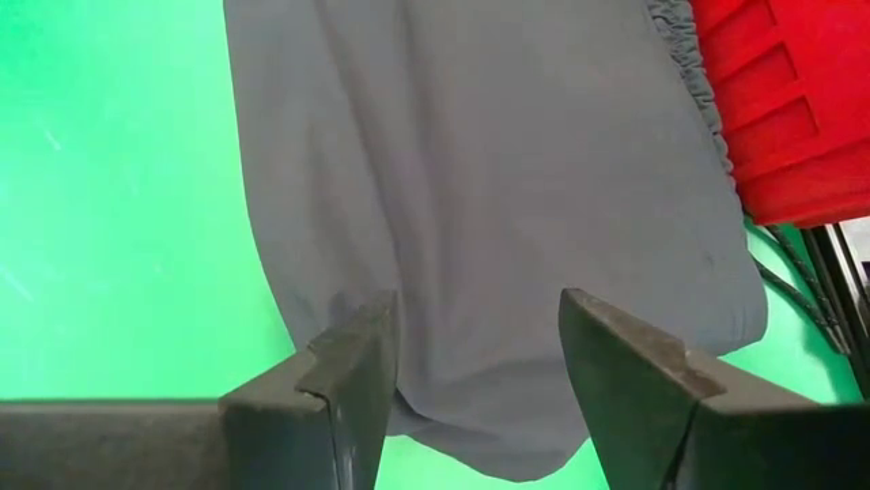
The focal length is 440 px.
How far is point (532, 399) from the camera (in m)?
0.198
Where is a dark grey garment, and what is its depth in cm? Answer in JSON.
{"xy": [481, 162], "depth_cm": 21.6}
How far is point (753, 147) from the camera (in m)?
0.271
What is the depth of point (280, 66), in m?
0.213
